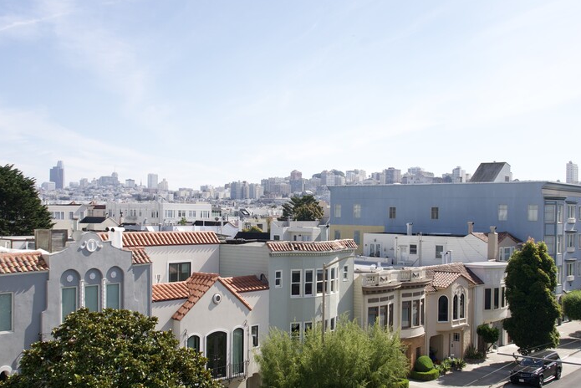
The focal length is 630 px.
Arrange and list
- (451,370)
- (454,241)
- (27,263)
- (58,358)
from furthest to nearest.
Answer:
(454,241)
(451,370)
(27,263)
(58,358)

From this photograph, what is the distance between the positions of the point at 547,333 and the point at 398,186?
96.4ft

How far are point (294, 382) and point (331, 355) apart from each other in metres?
1.93

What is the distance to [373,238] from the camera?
59200 millimetres

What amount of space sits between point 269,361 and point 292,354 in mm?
1092

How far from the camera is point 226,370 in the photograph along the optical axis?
31.0 meters

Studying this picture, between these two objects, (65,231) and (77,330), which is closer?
(77,330)

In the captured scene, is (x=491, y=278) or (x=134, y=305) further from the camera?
(x=491, y=278)

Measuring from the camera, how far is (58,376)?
759 inches

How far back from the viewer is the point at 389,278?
40923 millimetres

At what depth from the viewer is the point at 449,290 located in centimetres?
4473

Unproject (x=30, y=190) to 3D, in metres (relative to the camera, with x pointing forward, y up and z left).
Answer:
(69.94, 0.33, 28.60)

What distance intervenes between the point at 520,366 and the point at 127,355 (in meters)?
31.2

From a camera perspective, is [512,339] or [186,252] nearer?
[186,252]

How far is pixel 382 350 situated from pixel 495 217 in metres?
38.0

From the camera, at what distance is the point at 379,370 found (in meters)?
27.4

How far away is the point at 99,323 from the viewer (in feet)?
69.3

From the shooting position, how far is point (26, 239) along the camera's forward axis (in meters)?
32.8

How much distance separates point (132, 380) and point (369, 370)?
11.4 meters

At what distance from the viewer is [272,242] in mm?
35150

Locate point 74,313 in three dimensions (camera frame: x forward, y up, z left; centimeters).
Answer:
(2157, -413, 739)

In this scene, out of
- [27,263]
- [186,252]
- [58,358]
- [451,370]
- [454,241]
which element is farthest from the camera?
[454,241]

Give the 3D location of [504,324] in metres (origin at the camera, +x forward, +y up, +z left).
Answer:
(46.44, -9.79, -15.98)
